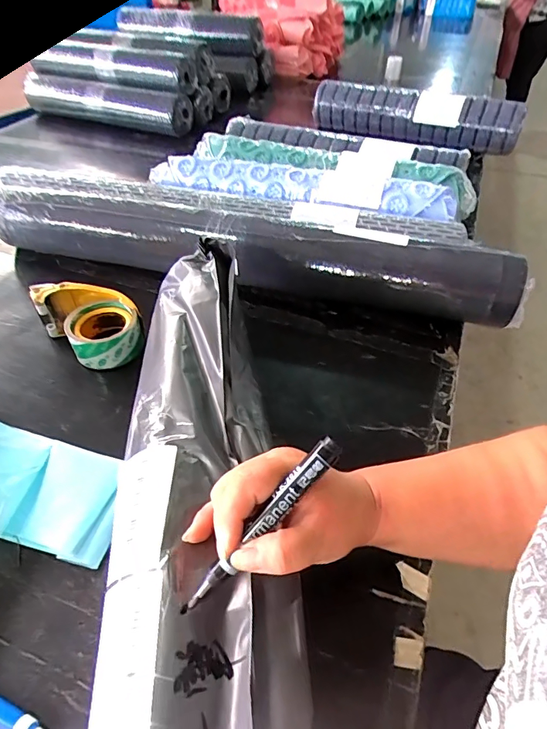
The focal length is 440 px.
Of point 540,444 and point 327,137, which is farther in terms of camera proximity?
point 327,137

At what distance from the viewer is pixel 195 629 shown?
273mm

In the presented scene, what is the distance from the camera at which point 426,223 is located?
65.5cm

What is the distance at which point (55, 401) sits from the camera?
526mm

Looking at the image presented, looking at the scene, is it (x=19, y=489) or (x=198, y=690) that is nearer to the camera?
(x=198, y=690)

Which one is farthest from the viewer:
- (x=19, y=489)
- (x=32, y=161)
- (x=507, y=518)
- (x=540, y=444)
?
(x=32, y=161)

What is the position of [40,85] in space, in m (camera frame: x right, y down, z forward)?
(-0.642, -0.770, 1.221)

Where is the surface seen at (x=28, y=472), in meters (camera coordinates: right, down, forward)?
(-0.246, 0.108, 0.445)

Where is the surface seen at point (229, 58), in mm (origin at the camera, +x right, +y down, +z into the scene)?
(-148, -1036, 1499)

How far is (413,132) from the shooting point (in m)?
1.069

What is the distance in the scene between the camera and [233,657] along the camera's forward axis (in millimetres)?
270

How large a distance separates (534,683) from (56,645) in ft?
1.108

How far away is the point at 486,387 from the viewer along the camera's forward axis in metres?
1.612

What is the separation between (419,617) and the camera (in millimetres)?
365

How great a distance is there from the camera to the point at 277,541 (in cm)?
26.6

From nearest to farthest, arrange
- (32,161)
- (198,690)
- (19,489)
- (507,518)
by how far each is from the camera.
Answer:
1. (198,690)
2. (507,518)
3. (19,489)
4. (32,161)

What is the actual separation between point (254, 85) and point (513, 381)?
1404mm

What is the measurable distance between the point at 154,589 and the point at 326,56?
6.328 feet

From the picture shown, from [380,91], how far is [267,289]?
2.525 ft

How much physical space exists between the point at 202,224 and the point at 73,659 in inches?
20.50

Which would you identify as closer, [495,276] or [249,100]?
[495,276]

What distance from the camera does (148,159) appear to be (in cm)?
115.4

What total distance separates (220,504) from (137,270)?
51.8cm
